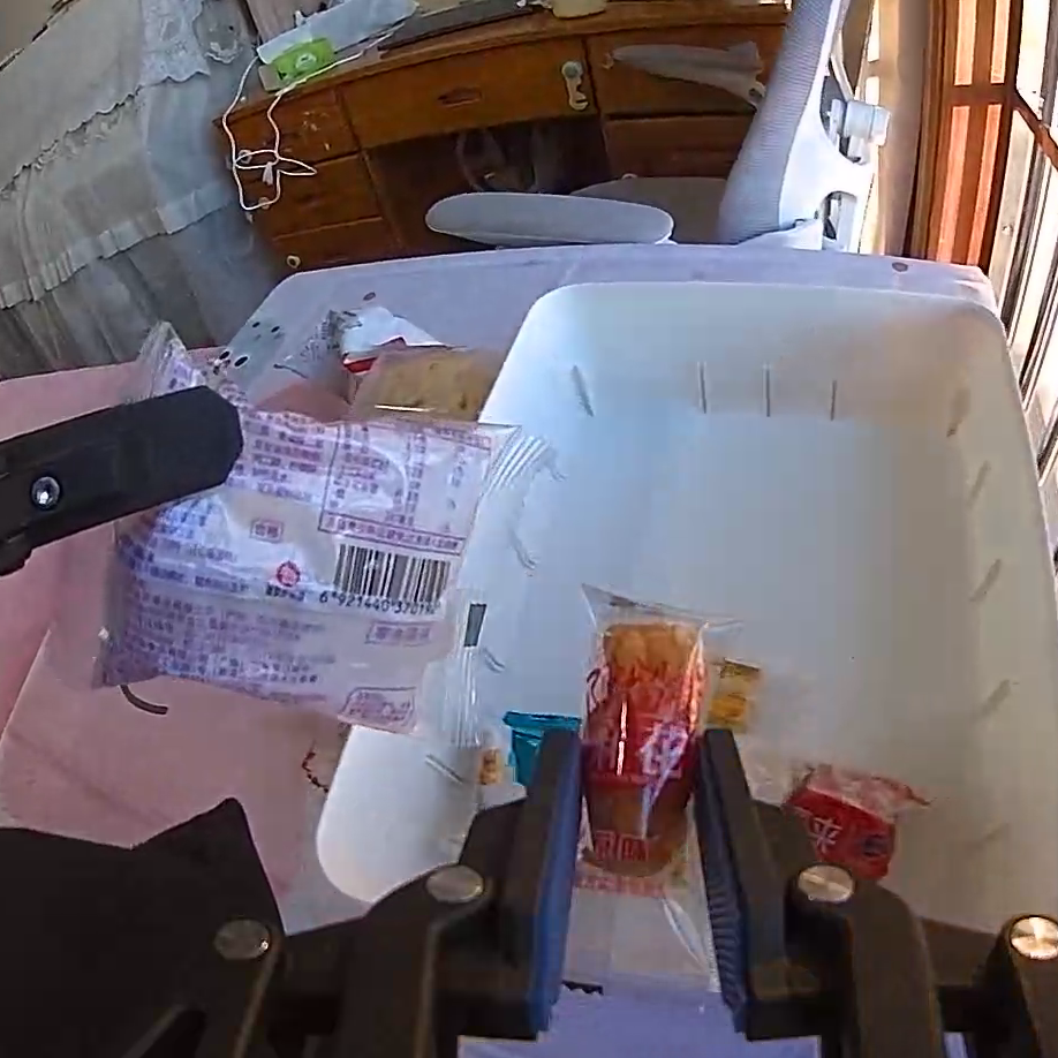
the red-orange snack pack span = 4.7 centimeters
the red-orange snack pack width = 1.9 centimeters
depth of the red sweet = 24.2 centimeters
